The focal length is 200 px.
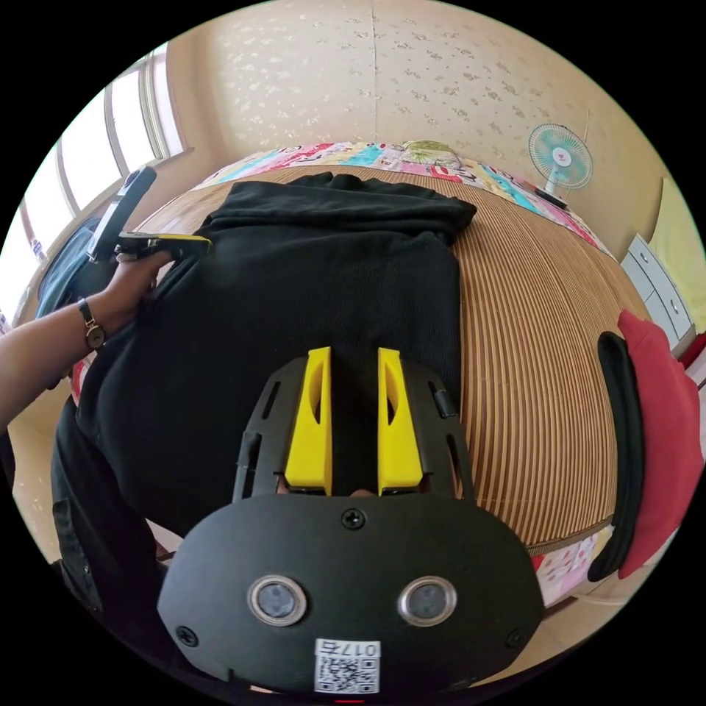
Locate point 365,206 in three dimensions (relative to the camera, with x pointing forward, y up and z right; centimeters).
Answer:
(28.7, 26.4, 2.4)

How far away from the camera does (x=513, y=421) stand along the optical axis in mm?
155

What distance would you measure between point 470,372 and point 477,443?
6.9 cm

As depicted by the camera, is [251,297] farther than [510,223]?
No

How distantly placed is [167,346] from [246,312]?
0.108 m

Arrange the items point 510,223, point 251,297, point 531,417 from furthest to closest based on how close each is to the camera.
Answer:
1. point 510,223
2. point 251,297
3. point 531,417

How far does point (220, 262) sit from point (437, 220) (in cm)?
34.0

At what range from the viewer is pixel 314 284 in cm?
22.2

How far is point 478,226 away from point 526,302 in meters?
0.226

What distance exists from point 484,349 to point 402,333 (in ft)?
0.313

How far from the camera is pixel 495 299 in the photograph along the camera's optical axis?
0.228 m

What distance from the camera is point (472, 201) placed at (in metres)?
0.415

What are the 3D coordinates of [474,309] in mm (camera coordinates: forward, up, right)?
(220, 66, 151)

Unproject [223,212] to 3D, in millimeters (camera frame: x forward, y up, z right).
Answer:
(299, 300, -255)

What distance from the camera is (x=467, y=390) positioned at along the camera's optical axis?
173mm

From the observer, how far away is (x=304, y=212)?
10.92 inches

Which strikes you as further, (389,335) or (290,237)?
(290,237)

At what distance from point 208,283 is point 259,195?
26.8cm

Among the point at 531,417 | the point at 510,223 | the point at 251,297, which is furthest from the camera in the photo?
the point at 510,223

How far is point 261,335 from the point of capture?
191 millimetres

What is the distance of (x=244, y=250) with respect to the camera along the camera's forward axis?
0.257 m

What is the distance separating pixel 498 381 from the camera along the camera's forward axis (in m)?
0.176

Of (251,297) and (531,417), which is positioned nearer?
(531,417)
